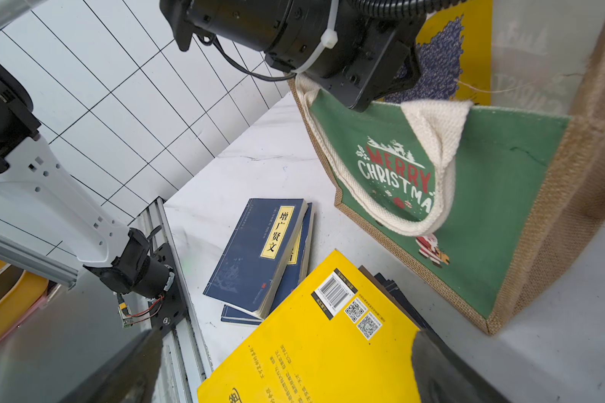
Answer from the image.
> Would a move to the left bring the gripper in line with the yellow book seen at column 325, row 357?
No
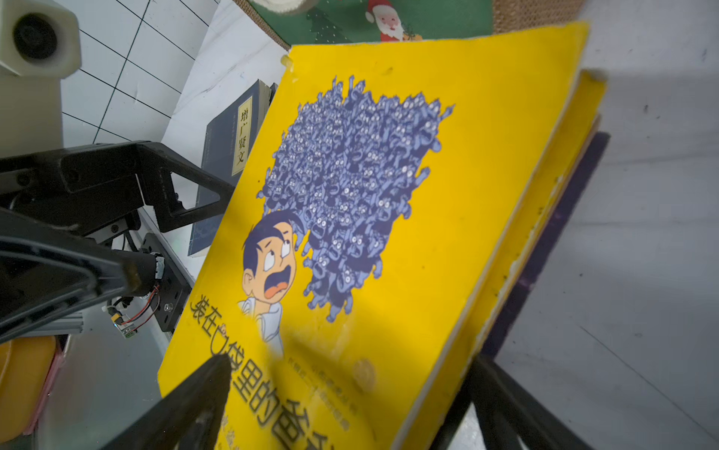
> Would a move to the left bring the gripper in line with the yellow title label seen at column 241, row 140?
Yes
